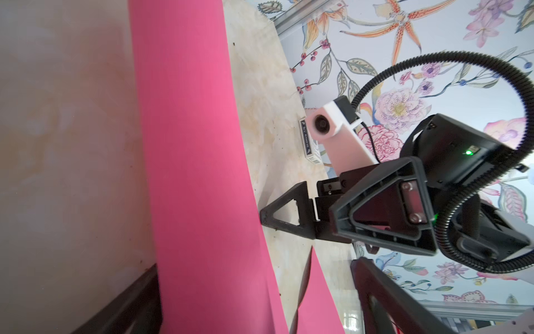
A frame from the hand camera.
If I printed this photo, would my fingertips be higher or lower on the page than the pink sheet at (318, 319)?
higher
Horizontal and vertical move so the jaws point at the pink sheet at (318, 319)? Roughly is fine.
right 7 centimeters; down 20 centimeters
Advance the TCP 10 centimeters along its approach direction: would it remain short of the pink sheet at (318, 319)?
nope
